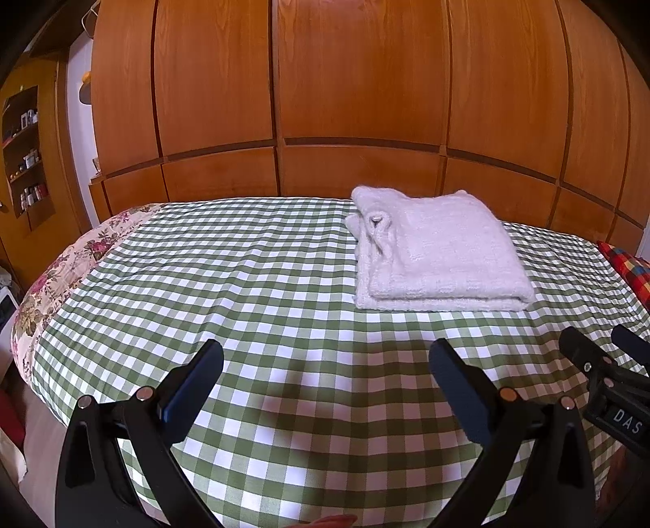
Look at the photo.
Input: If you stretched a string from point x=259, y=184 straight to point x=202, y=324, how long would it be?
Output: approximately 45.6 cm
Input: 27 cm: is point x=352, y=185 farther than that from the camera?
Output: yes
Input: hey which is further back, point x=291, y=339 or point x=259, y=184
Output: point x=259, y=184
Input: Does point x=202, y=324 lie beyond 13 cm of the camera?
Output: yes
